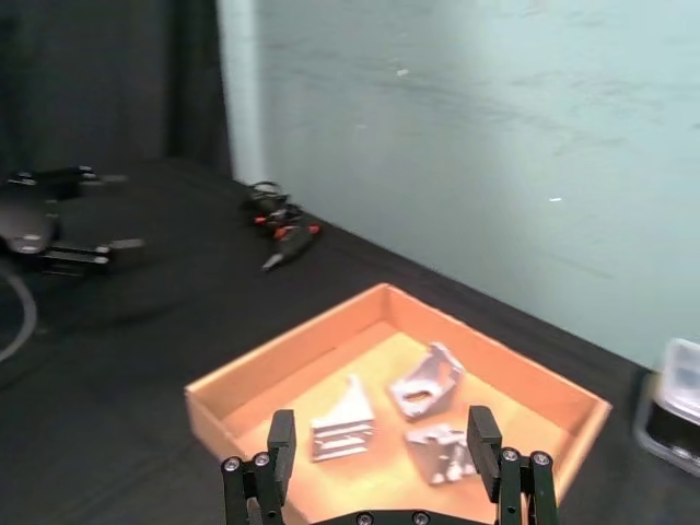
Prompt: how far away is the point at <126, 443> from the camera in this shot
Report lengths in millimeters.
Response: It's about 277 millimeters away.

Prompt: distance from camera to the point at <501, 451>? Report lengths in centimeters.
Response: Depth: 13.5 centimeters.

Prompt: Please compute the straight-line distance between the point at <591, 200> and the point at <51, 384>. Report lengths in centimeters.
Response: About 67.2 centimeters.

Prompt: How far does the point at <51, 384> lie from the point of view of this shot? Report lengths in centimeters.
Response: I'd say 31.3 centimeters.

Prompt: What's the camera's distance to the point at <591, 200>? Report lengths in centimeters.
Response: It's roughly 62.1 centimeters from the lens.

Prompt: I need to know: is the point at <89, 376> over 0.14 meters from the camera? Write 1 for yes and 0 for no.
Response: 1

